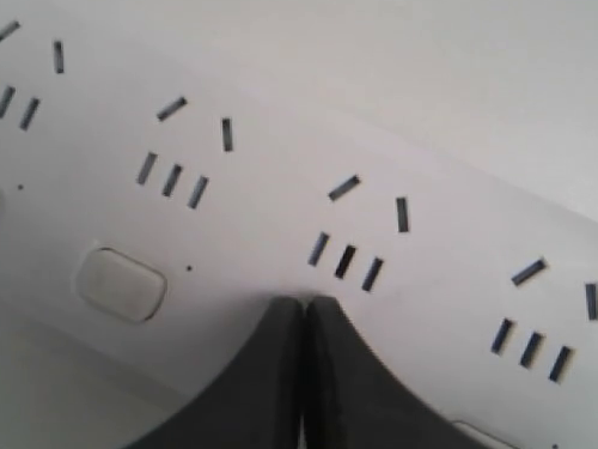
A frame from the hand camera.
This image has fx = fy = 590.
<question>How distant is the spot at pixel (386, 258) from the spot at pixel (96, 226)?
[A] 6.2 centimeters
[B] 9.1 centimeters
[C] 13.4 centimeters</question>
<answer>[A] 6.2 centimeters</answer>
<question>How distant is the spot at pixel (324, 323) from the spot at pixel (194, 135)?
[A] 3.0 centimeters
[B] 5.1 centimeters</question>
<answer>[B] 5.1 centimeters</answer>
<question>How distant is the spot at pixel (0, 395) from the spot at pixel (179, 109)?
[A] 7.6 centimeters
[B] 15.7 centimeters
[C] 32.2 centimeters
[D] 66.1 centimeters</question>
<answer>[A] 7.6 centimeters</answer>
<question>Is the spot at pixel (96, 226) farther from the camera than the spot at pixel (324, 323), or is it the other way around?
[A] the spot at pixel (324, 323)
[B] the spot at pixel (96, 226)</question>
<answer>[B] the spot at pixel (96, 226)</answer>
